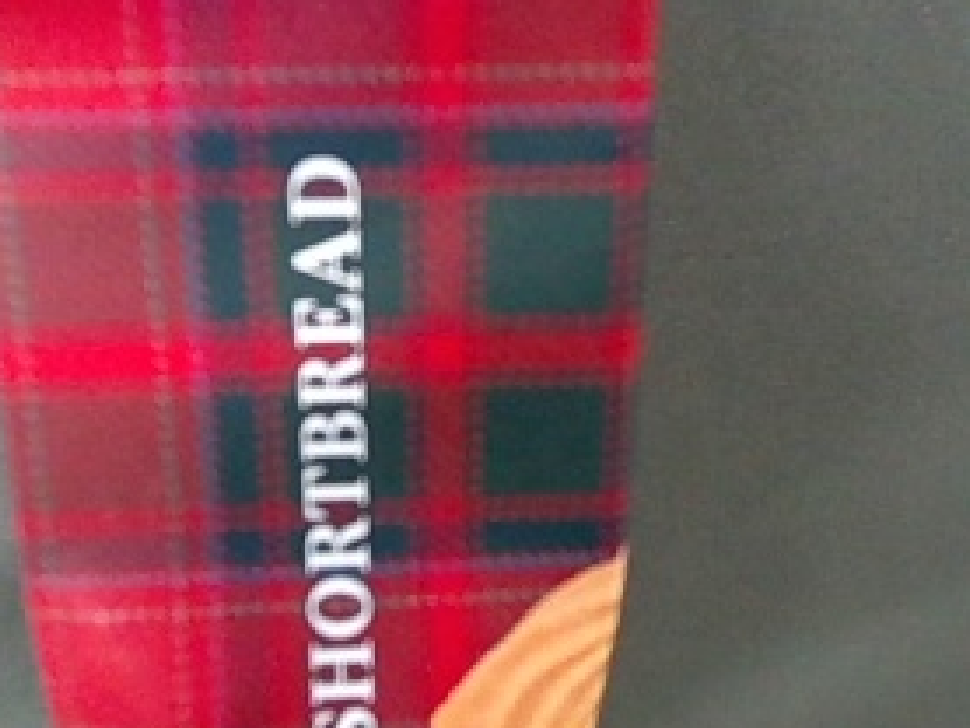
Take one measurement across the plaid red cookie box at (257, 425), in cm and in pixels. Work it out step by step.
Physical size: about 3.9 cm
Endpoints: (5, 425), (628, 425)
Size in pixels = 628 - 5 = 623 px
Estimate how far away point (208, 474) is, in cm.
8.3
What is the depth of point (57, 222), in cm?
7.8
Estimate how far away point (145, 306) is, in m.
0.080
